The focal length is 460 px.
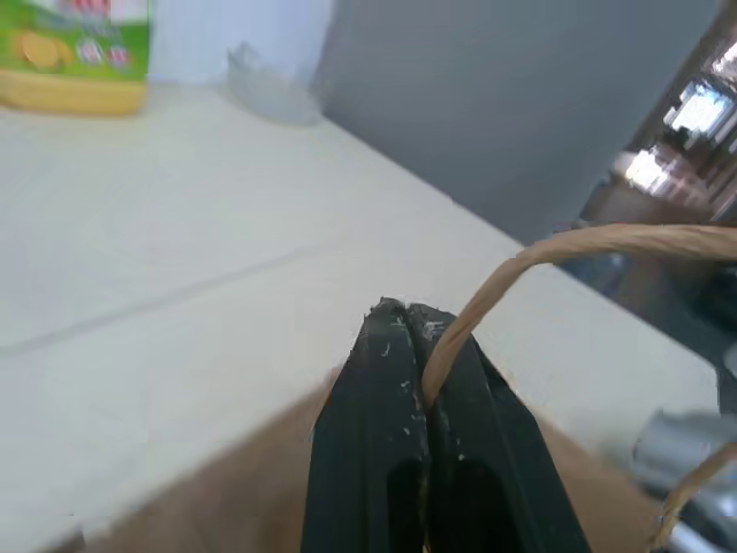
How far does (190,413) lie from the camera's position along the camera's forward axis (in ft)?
0.816

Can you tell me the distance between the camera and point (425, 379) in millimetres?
66

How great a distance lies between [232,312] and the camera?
12.64 inches

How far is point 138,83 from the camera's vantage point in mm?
490

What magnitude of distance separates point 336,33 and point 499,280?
0.884 m

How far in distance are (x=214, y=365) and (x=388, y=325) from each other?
0.228 metres

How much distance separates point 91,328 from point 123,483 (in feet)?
0.333

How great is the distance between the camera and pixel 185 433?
0.780ft

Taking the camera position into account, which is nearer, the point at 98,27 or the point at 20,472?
the point at 20,472

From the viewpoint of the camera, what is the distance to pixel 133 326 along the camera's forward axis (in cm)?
27.9

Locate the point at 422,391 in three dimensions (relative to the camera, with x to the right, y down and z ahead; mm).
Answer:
(8, 16, 65)

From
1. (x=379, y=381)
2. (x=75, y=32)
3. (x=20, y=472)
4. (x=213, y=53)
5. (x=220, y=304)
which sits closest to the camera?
(x=379, y=381)

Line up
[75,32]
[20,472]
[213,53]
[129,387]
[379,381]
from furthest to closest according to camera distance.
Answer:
[213,53] → [75,32] → [129,387] → [20,472] → [379,381]

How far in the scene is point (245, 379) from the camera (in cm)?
28.0

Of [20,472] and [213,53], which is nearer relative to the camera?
[20,472]

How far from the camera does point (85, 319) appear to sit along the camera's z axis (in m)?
0.271

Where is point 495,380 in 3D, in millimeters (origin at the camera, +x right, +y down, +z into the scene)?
(18, 15, 66)

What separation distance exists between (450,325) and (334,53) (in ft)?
2.899

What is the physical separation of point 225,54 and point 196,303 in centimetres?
53.9

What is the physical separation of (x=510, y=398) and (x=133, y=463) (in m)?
0.213

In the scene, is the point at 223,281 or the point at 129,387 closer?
the point at 129,387

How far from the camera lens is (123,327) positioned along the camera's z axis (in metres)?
0.276

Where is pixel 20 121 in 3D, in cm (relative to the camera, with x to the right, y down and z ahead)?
(-32.3, -14.8, 41.9)
